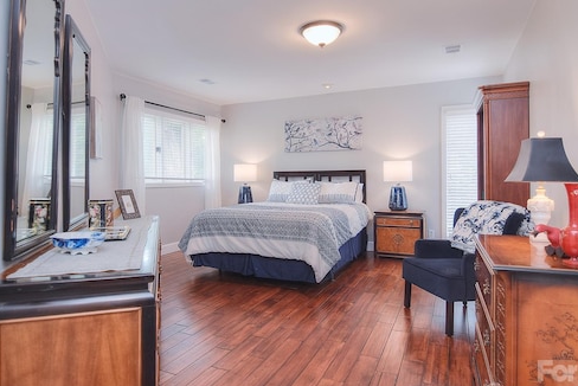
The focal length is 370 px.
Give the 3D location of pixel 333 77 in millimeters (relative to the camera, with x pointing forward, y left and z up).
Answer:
(4930, -600, 1576)

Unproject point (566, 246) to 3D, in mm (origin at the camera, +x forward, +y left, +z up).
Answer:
(1513, -1117, -214)

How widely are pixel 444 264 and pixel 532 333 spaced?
1.49 m

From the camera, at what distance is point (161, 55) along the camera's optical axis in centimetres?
392

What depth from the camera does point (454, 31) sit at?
3373 mm

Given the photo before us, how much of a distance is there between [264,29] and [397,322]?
2736mm

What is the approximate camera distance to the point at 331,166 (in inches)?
235

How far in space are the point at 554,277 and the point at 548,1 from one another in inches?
82.7

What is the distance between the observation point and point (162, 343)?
8.35ft

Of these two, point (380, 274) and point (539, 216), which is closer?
point (539, 216)

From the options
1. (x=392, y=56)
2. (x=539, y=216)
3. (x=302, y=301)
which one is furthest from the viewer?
(x=392, y=56)

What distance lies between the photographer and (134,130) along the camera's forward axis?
4749 millimetres

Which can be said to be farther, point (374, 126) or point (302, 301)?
point (374, 126)

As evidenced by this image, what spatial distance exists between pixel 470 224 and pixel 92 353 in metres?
2.65

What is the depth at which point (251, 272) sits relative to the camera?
3.99m

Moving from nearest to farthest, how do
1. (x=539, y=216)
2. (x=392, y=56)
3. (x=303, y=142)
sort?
1. (x=539, y=216)
2. (x=392, y=56)
3. (x=303, y=142)

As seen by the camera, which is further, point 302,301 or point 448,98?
point 448,98

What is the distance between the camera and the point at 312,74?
475 cm

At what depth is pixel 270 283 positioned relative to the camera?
13.1 ft

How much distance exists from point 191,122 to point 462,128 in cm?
409

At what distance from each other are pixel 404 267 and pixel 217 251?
200 cm

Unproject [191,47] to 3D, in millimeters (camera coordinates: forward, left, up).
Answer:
(3698, 1013, 1503)

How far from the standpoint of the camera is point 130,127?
4.72m
